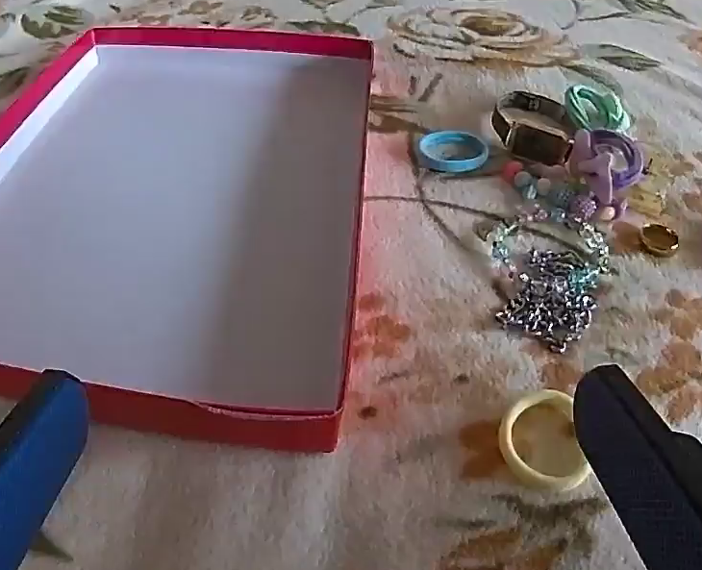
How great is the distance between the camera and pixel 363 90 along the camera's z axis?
0.369 metres

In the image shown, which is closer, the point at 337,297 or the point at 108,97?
the point at 337,297

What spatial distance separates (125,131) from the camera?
336 mm

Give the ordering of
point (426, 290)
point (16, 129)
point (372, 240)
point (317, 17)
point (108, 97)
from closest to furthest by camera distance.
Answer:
point (426, 290), point (372, 240), point (16, 129), point (108, 97), point (317, 17)

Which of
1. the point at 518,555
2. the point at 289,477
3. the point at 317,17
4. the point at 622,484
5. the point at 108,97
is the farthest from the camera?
the point at 317,17

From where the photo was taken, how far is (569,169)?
1.025 ft

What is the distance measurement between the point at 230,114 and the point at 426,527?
27.0 centimetres

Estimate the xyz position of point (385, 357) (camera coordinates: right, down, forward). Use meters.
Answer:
(0.014, 0.029, 0.236)

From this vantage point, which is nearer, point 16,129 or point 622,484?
point 622,484

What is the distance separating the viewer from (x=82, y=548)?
0.588 feet

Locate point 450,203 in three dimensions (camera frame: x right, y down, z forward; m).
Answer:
(0.052, -0.042, 0.303)

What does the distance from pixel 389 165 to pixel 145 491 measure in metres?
0.215

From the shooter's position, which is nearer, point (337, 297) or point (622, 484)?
point (622, 484)

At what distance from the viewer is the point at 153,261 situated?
266 mm

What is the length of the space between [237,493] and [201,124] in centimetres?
23.2

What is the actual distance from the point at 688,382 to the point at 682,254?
0.292 feet

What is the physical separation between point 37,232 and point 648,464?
0.286 metres

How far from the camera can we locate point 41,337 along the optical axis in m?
0.231

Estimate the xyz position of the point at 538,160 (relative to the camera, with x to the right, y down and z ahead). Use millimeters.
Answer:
(109, -70, 327)

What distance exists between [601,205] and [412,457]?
173 millimetres

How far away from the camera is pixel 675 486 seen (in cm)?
7.4

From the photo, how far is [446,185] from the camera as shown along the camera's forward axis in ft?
1.034

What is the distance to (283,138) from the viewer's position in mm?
337
